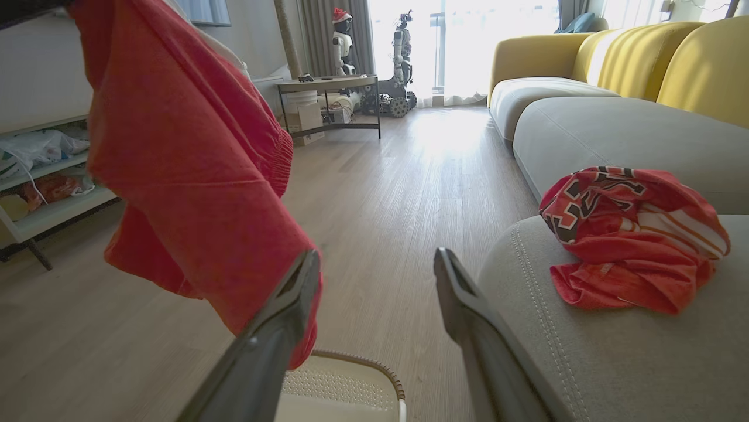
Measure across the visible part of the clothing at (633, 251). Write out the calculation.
Physical size: about 13.2 cm
Opposite edges: (630, 306), (638, 169)
Size in pixels = sqrt((638 - 630)^2 + (306 - 169)^2) = 137 px
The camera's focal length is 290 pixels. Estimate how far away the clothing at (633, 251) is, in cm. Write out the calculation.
Distance from the camera = focal length * physical size / size in pixels = 290 * 13.2 / 137 = 27.9 cm
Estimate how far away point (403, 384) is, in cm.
60.1
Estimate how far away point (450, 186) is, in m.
1.483
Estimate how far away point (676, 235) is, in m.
0.267
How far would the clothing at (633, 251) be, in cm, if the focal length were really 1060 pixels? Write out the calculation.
Distance from the camera = focal length * physical size / size in pixels = 1060 * 13.2 / 137 = 102.1 cm
